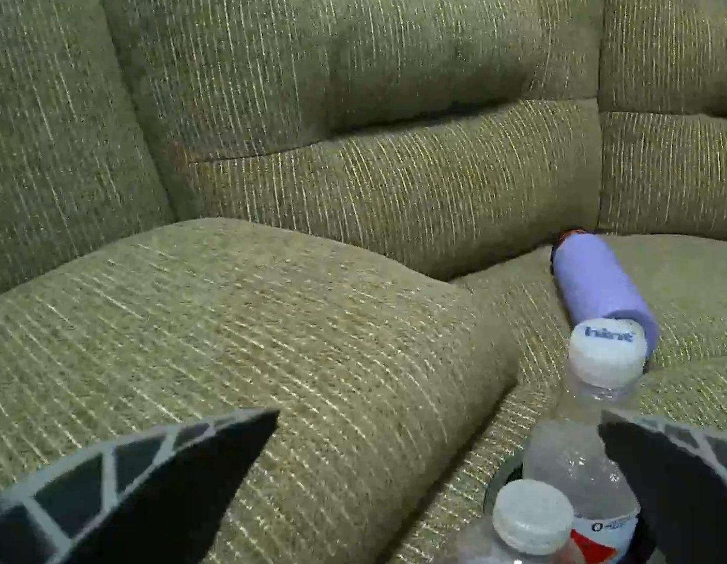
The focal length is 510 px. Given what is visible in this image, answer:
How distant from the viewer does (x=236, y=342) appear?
289 mm

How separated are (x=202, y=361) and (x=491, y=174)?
0.487m

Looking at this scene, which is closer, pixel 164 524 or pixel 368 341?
pixel 164 524

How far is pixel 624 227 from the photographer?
0.783 metres

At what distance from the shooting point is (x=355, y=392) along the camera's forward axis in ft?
0.855

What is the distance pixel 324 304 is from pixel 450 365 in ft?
0.288

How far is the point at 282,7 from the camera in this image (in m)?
0.508

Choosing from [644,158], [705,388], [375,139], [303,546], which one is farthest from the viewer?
[644,158]

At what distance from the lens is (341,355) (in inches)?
11.06

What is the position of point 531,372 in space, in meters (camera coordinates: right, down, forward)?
(0.156, 0.086, 0.458)

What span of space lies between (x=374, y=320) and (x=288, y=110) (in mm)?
323

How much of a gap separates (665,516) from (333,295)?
0.263 metres

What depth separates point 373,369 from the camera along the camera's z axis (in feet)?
0.899

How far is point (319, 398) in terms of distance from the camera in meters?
0.254

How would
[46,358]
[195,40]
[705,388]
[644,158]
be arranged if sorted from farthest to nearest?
[644,158] > [195,40] > [705,388] > [46,358]

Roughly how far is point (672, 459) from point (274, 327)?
0.811 feet

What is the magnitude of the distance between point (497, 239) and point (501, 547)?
0.550m

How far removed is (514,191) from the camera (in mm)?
661

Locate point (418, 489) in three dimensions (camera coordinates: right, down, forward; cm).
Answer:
(2.8, 11.3, 26.7)

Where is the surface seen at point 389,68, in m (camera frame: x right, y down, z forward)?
(0.027, -0.252, 0.583)

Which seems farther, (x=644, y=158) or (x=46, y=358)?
(x=644, y=158)

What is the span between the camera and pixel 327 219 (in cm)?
57.3
